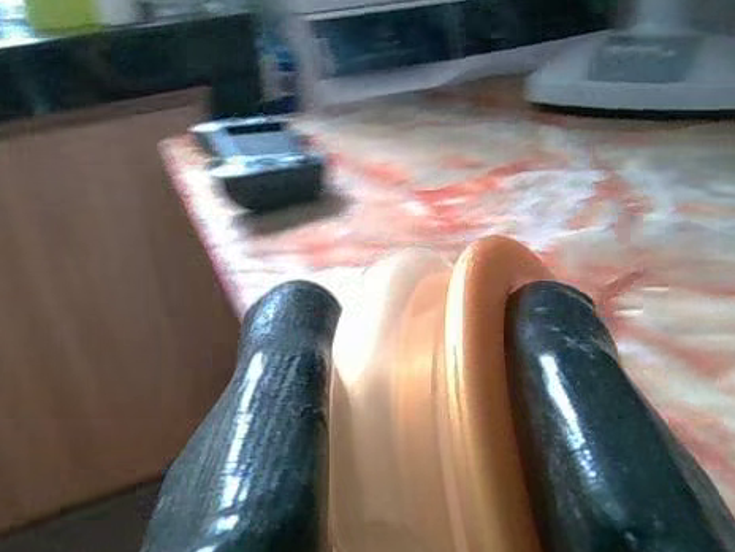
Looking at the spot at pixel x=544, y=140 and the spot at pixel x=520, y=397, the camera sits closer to the spot at pixel x=520, y=397.
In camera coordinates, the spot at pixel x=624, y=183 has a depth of 51.6 centimeters.
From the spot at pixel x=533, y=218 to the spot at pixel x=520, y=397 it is 40.7 centimeters.
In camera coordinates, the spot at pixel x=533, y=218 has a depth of 46.8 centimeters.
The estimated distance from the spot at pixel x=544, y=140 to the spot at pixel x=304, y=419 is 61.0 centimeters.
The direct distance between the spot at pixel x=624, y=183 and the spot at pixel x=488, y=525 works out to 49.8 centimeters.
